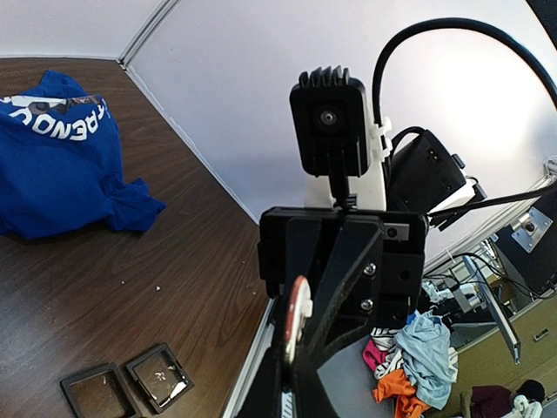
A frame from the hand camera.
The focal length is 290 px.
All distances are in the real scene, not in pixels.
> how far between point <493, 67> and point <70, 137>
Around 859mm.
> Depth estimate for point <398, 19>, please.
Around 552mm.
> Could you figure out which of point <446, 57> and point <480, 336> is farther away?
Point <480, 336>.
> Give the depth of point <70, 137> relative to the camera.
Around 295mm.
